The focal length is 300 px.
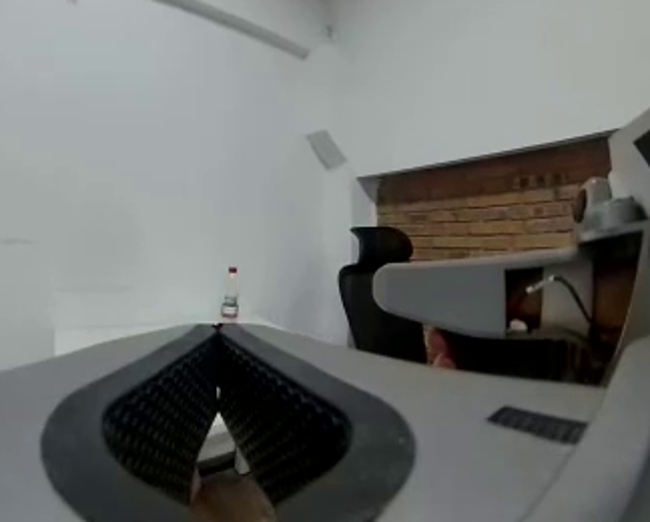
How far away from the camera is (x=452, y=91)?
4.123 feet

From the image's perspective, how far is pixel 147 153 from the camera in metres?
0.947

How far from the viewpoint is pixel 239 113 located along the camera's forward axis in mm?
1238

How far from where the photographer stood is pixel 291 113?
148.2 cm

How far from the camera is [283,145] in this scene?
4.750 feet

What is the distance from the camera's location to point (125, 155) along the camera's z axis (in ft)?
2.895

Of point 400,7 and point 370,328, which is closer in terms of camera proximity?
point 370,328

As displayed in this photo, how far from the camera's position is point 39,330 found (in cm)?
73.8

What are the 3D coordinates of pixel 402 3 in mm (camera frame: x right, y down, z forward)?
(524, -1302, 1298)

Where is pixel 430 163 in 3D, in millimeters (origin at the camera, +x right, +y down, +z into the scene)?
(493, -413, 1374)

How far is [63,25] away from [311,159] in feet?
4.486

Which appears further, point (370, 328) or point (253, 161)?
point (253, 161)

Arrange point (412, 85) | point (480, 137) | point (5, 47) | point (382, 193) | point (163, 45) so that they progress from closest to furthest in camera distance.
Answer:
1. point (5, 47)
2. point (163, 45)
3. point (480, 137)
4. point (412, 85)
5. point (382, 193)

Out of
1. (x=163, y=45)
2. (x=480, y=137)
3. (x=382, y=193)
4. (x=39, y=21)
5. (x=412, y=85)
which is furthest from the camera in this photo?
(x=382, y=193)

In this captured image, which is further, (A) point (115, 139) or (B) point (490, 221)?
(B) point (490, 221)

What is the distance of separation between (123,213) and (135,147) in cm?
26.2

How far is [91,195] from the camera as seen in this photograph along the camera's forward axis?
815 mm

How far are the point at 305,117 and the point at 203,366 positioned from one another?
65.77 inches

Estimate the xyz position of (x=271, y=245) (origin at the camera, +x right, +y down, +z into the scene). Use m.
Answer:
(-0.243, -0.065, 1.428)

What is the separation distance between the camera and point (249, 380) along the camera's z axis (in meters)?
0.098

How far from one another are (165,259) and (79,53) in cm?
89.1

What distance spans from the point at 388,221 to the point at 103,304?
4.626 ft

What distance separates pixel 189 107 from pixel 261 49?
1.984 ft
